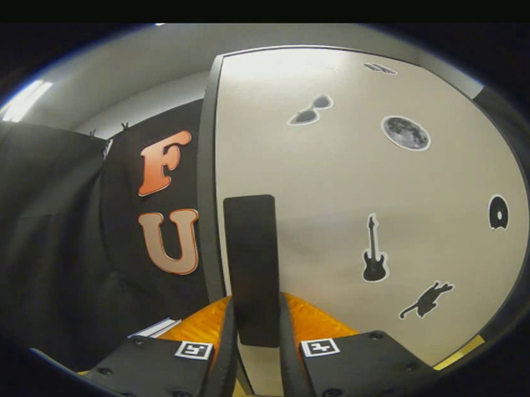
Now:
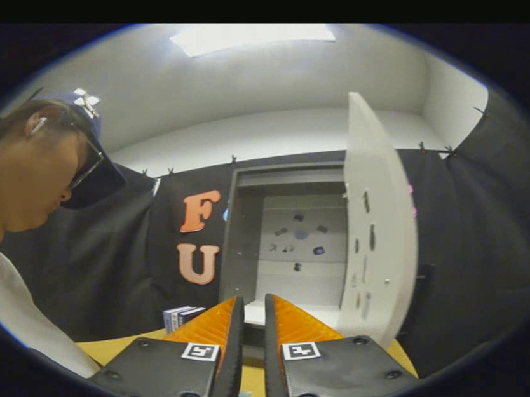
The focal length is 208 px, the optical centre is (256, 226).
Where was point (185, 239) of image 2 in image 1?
[147, 206]
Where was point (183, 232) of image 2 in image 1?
[143, 196]
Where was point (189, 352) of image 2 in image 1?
on the gripper
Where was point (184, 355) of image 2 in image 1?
on the gripper
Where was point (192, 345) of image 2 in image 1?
on the gripper
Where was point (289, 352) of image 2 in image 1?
on the gripper
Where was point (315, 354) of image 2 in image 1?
on the gripper
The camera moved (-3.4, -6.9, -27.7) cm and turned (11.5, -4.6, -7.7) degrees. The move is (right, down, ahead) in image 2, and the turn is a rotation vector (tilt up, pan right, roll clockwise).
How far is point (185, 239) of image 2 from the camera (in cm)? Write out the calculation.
Same point in image 1: (147, 206)
Lens distortion: too large to triangulate
Depth ~ 135.8 cm
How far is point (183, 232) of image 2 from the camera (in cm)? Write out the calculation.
Same point in image 1: (143, 196)
Lens distortion: too large to triangulate
Depth ~ 137.4 cm
